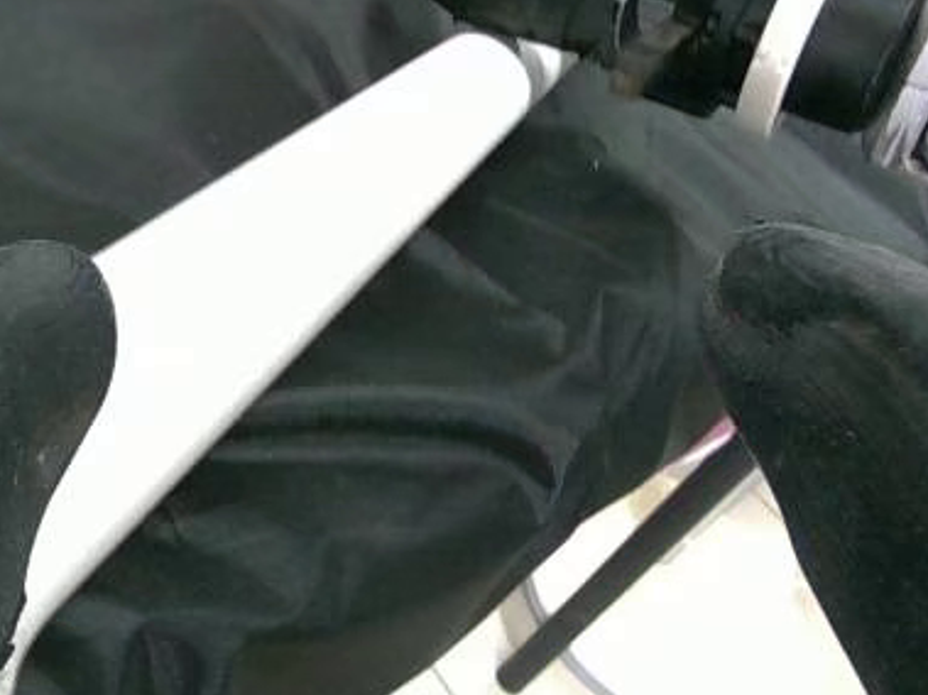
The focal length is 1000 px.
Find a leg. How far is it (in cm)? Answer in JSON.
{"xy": [312, 170], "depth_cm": 19.3}
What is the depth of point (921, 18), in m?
0.240
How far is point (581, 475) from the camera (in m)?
0.214
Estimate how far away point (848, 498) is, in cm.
7.8
